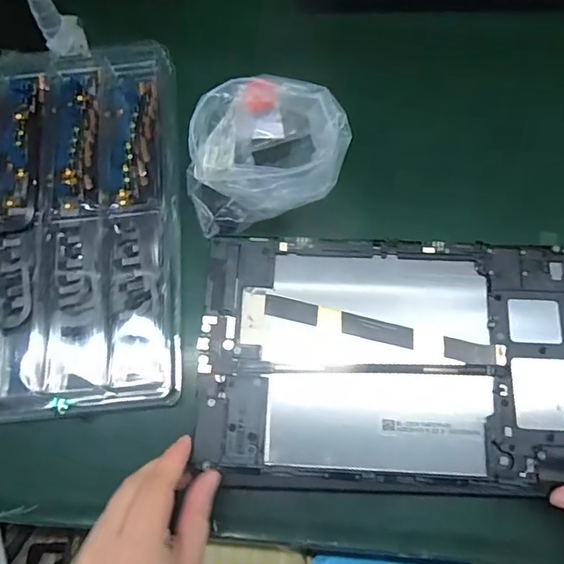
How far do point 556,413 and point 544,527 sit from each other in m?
0.074

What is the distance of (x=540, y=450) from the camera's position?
0.291 metres

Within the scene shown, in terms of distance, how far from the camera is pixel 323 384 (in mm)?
309

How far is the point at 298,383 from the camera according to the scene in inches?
12.17

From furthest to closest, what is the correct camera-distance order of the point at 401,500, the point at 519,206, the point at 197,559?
the point at 519,206 → the point at 401,500 → the point at 197,559

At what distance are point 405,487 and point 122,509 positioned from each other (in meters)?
0.160

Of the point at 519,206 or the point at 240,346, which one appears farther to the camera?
the point at 519,206

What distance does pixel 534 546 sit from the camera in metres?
0.306

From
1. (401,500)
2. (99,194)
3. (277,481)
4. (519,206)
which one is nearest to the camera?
(277,481)

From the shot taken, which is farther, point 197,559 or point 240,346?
point 240,346

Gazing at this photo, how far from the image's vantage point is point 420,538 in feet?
1.041

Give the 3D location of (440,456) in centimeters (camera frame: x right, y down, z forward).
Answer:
(9.4, 10.4, 29.6)

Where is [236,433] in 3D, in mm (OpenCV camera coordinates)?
(-28, 93, 300)

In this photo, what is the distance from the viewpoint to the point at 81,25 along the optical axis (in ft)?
1.362

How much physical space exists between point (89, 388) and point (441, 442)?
0.739 ft

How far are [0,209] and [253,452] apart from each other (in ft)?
0.825

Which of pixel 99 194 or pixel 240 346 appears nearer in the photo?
pixel 240 346

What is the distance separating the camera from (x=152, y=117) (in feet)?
1.272

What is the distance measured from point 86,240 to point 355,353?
0.669 feet

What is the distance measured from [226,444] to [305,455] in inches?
1.88

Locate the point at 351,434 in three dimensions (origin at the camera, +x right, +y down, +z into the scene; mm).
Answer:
(42, 93, 301)

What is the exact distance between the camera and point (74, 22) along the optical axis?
1.357 feet

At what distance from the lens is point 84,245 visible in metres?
0.356
